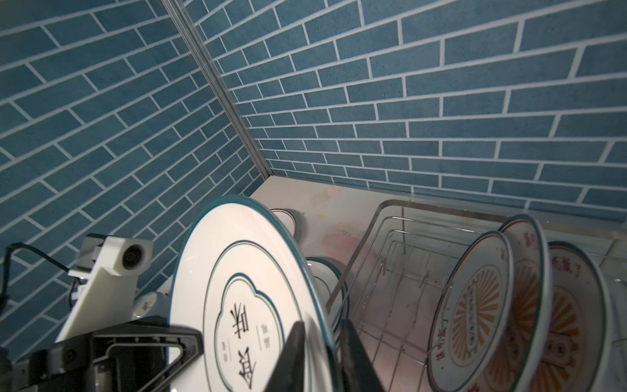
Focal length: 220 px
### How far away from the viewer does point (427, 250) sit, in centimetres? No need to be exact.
About 42 cm.

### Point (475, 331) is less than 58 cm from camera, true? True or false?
True.

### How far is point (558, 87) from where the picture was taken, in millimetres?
About 306 mm.

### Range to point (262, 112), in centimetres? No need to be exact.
About 69 cm.

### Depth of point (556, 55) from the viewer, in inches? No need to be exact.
About 11 in.

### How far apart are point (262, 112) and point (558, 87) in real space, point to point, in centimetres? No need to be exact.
About 65 cm.

